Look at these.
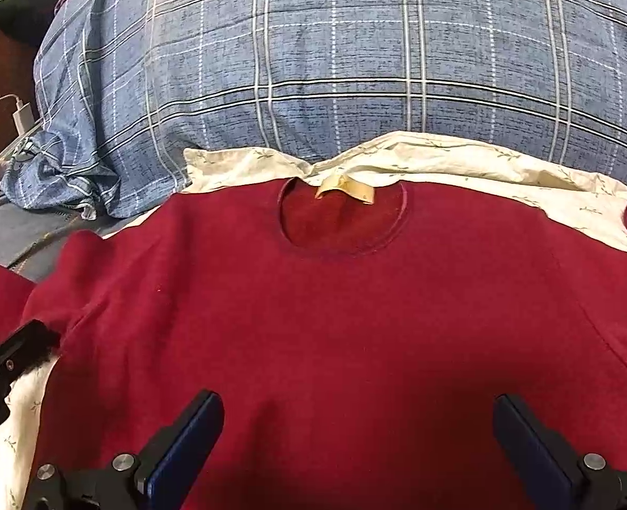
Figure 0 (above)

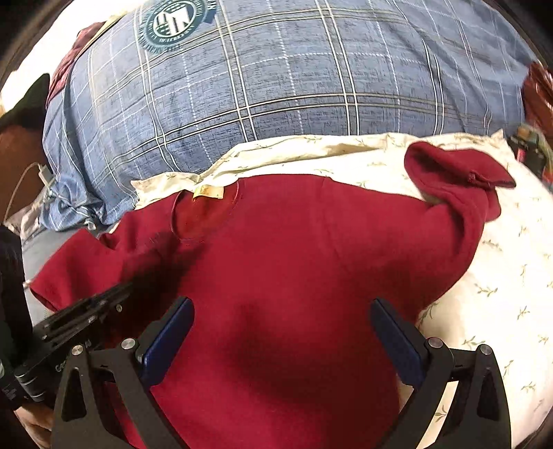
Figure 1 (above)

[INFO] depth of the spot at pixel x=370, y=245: 155 millimetres.
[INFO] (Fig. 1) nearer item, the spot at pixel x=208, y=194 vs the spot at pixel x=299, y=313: The spot at pixel x=299, y=313.
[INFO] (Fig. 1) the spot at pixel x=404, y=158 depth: 219 millimetres.
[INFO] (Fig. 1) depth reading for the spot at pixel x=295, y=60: 226 millimetres.
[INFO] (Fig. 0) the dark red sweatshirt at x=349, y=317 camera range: 151 millimetres.
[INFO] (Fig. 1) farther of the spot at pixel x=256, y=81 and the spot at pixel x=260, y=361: The spot at pixel x=256, y=81.
